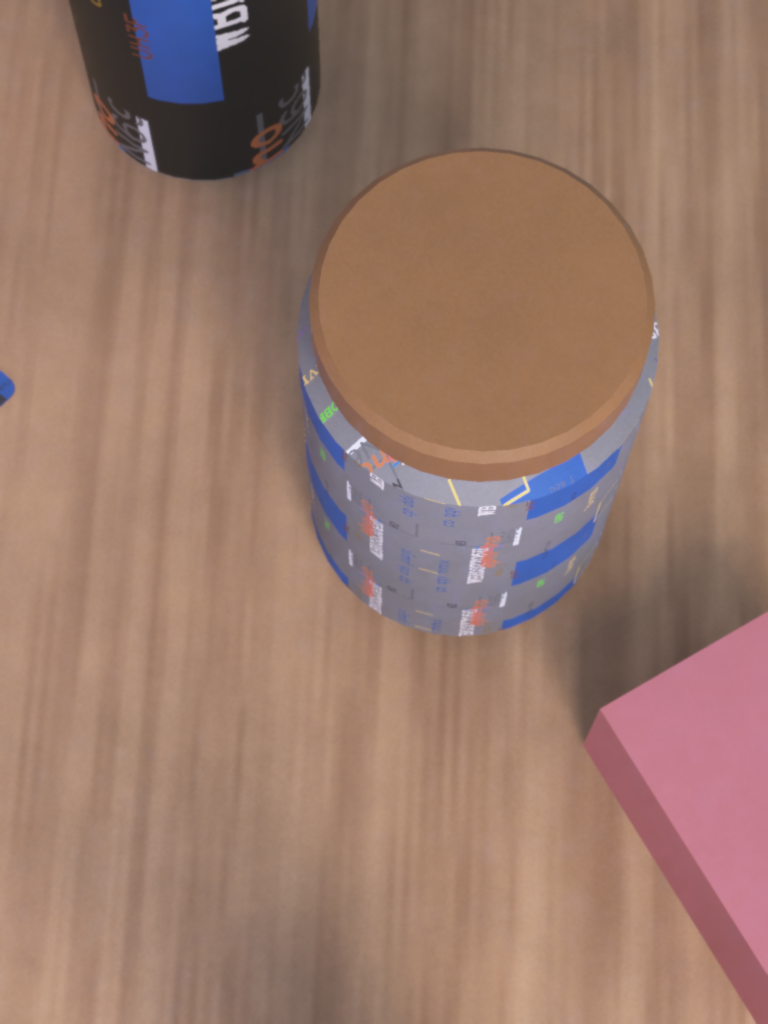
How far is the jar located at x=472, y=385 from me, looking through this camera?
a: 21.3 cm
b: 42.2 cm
b

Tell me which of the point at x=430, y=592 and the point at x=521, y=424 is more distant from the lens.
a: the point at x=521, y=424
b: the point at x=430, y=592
b

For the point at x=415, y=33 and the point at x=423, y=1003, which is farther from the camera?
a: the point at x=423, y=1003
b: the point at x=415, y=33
b

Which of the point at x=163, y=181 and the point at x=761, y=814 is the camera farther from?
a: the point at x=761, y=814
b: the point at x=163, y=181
b

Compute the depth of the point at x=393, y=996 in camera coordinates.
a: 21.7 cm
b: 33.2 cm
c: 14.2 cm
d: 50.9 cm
d

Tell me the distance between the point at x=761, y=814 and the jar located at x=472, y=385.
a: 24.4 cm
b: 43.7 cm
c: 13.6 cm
c

